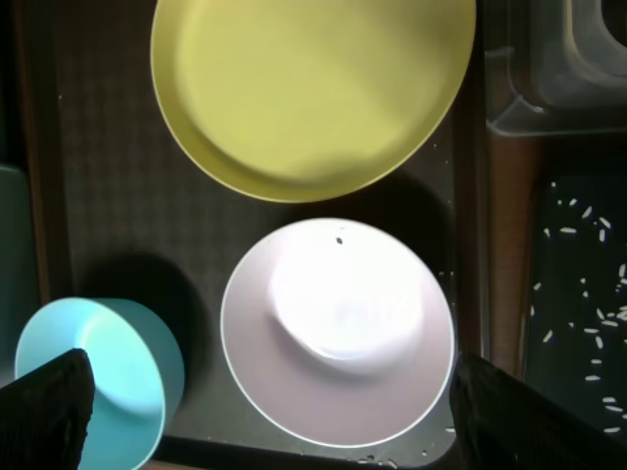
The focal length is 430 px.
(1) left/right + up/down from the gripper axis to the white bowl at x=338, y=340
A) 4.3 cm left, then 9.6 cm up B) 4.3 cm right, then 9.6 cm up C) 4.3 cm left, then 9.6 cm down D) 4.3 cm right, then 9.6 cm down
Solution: D) 4.3 cm right, then 9.6 cm down
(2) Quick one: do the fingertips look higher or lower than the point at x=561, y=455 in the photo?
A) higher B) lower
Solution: A) higher
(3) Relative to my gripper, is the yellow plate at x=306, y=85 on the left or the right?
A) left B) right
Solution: B) right
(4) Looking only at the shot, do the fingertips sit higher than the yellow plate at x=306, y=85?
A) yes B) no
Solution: B) no
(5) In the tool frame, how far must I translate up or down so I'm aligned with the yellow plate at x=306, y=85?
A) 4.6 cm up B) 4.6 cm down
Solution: A) 4.6 cm up
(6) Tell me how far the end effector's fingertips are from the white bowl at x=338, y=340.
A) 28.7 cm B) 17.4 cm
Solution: B) 17.4 cm
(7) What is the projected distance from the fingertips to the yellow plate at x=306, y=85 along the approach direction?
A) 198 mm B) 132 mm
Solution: A) 198 mm
